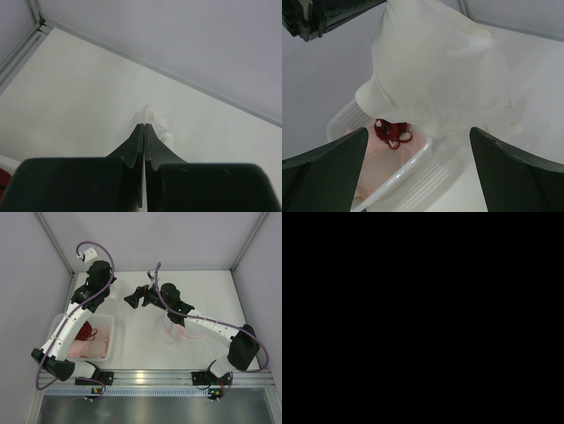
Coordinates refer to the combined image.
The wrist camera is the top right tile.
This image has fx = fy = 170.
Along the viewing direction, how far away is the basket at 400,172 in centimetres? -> In camera coordinates, the basket at 400,172 has a depth of 35.6 cm.
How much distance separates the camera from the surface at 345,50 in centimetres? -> The camera is separated from the surface at 345,50 by 55.6 cm.
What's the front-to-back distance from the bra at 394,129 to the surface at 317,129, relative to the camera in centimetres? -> The offset in depth of the surface at 317,129 relative to the bra at 394,129 is 13.7 cm.
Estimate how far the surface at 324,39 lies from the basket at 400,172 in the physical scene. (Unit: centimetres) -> As the crow flies, the basket at 400,172 to the surface at 324,39 is 44.6 cm.
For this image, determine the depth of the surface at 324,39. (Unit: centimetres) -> Seen from the camera, the surface at 324,39 lies at a depth of 51.1 cm.
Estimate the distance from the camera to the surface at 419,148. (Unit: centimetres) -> From the look of it, the surface at 419,148 is 46.8 cm from the camera.
